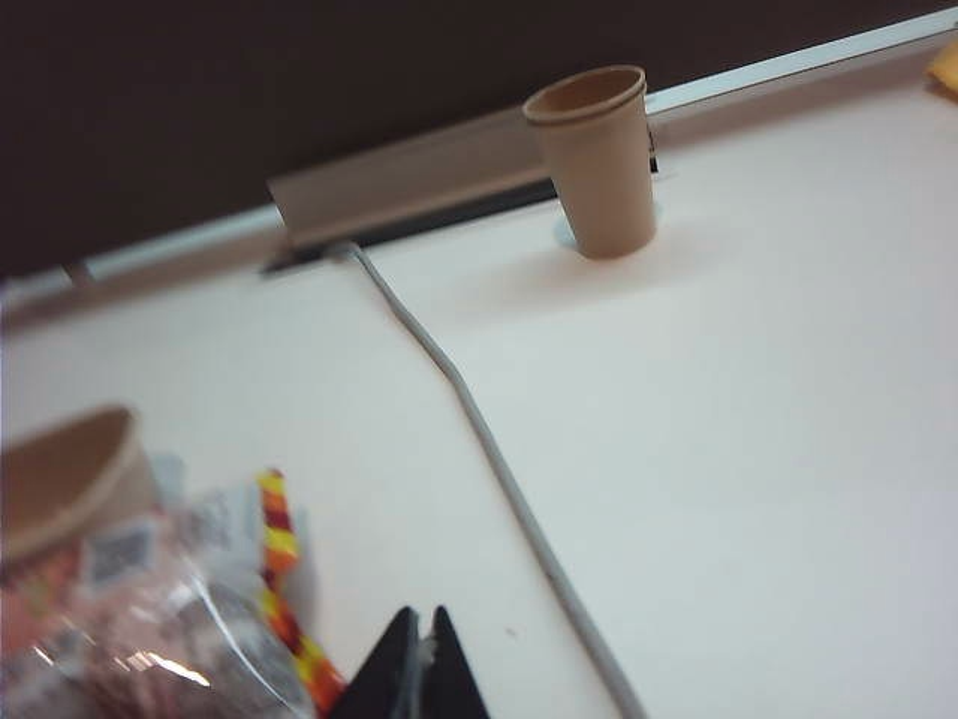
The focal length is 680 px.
how long the cup seen at <598, 161> in real life
Use a full sentence.
Answer:
The span of the cup seen at <598, 161> along its longest direction is 11.5 cm.
Measured side to side, is the cup seen at <598, 161> larger than 10 cm? Return a boolean.
Answer:
false
Tell me the distance from the viewpoint to the cup seen at <598, 161>. Use a full sentence.
Answer:
Judging by eye, the cup seen at <598, 161> is 40.1 cm from the camera.
